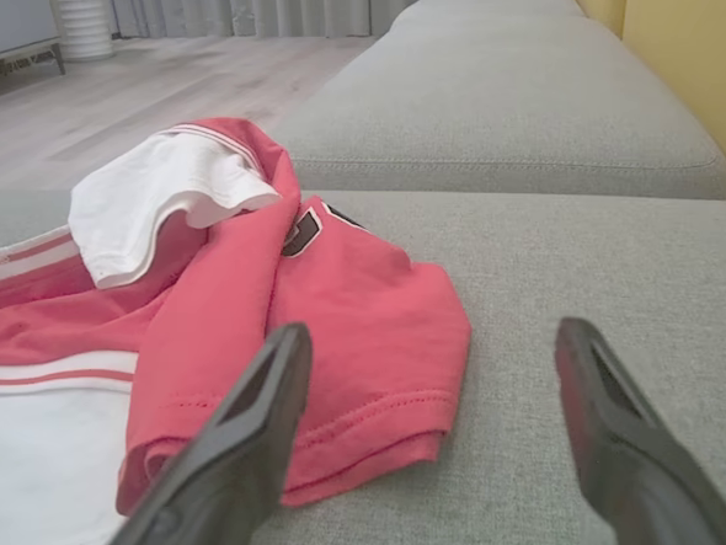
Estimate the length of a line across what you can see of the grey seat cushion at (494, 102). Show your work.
True size ≈ 49.7 cm
Edge pixels: (310, 98), (684, 108)
Apparent size = √((684 − 310)² + (108 − 98)²) = 374 px
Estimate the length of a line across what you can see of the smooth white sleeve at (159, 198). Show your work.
True size ≈ 10.3 cm
Edge pixels: (77, 245), (238, 154)
Apparent size = √((238 − 77)² + (245 − 154)²) = 185 px
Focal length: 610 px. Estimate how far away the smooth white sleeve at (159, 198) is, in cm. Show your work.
Distance = focal length × true size ÷ apparent size = 610 × 10.3 ÷ 185 = 34.0 cm
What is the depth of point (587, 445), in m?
0.088
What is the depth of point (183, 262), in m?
0.304
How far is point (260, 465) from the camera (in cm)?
8.3
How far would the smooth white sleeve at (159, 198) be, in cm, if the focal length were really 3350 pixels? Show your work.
Distance = focal length × true size ÷ apparent size = 3350 × 10.3 ÷ 185 = 186.5 cm
